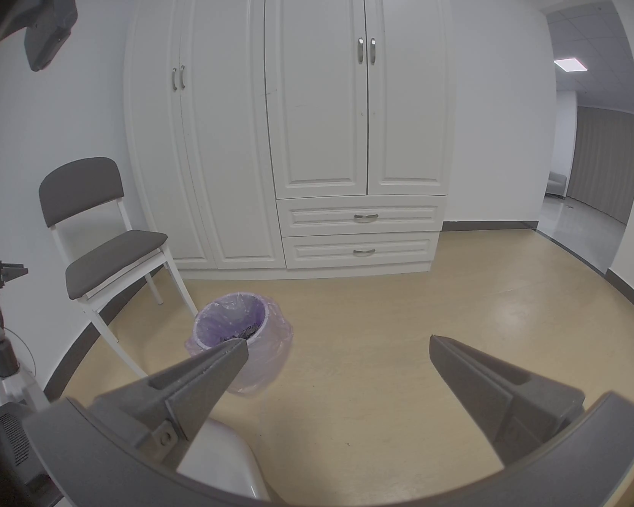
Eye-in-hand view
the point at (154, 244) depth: 55.8 cm.
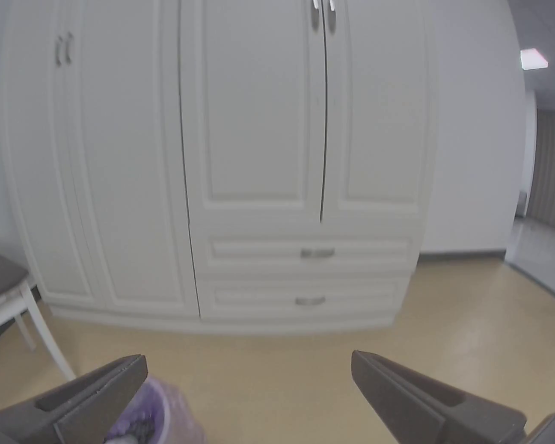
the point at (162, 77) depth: 50.6 cm.
